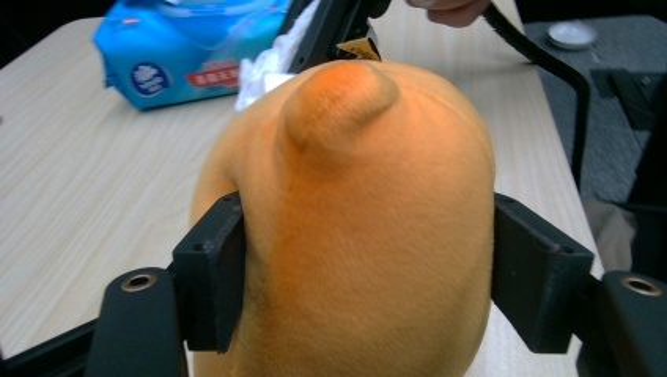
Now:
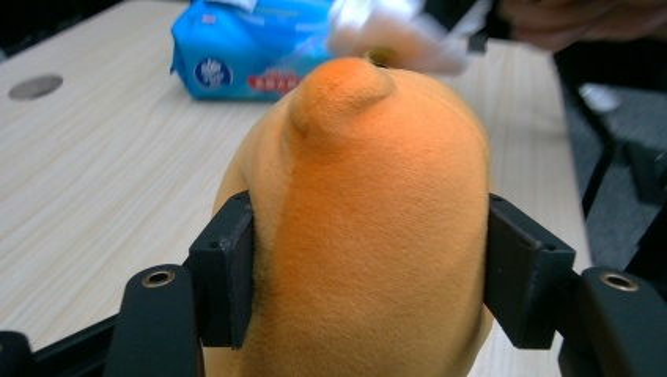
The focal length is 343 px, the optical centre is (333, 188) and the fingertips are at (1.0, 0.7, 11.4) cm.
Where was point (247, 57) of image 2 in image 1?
[181, 54]
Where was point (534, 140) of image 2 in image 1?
[501, 84]
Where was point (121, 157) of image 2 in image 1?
[70, 186]
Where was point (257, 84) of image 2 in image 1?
[198, 80]
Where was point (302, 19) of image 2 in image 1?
[232, 3]
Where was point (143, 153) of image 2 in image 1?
[92, 177]
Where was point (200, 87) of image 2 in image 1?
[141, 97]
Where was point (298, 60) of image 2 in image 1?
[234, 46]
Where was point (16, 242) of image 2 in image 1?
out of view
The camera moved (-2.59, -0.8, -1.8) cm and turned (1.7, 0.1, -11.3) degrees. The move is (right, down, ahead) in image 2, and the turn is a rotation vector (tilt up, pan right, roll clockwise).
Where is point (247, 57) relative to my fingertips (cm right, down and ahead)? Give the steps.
Match in image 1: (181, 54)
Lens distortion: small
Corrected for the turn = (181, 54) rotated by (-1.7, -0.1, 11.3) degrees = (210, 39)
Parallax in x = 210 − 247 = -37 px
Pixels from centre = 210 − 333 = -123 px
Depth = (focal length × move right − pixels from centre × move ahead) / parallax = (343 × (-2.59) − (-123) × (-1.8)) / (-37) = (-888.37 − 221.4) / (-37) = -1109.77 / (-37) = 30.0 cm
Right of the camera ≈ -7.6 cm
Down from the camera ≈ -11.6 cm
Offset = (right, down, depth) − fingertips = (-7.6, -11.6, 30.0) − (1.0, 0.7, 11.4) = (-8.6, -12.3, 18.6) cm
Between the fingers? no
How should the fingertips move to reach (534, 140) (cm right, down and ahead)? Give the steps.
Match in image 1: (501, 84)
Lens distortion: small
Corrected for the turn = (501, 84) rotated by (-1.7, -0.1, 11.3) degrees = (515, 129)
Parallax in x = 515 − 534 = -19 px
Pixels from centre = 515 − 333 = 182 px
Depth = (focal length × move right − pixels from centre × move ahead) / parallax = (343 × (-2.59) − 182 × (-1.8)) / (-19) = (-888.37 − (-327.6)) / (-19) = -560.77 / (-19) = 29.5 cm
Right of the camera = (x − centre x) × depth / focal length = (534 − 333) × 29.5 / 343 = 17.3 cm
Down from the camera = (y − centre y) × depth / focal length = (140 − 188) × 29.5 / 343 = -4.1 cm
Offset = (right, down, depth) − fingertips = (17.3, -4.1, 29.5) − (1.0, 0.7, 11.4) = (16.3, -4.8, 18.1) cm
Between the fingers? no
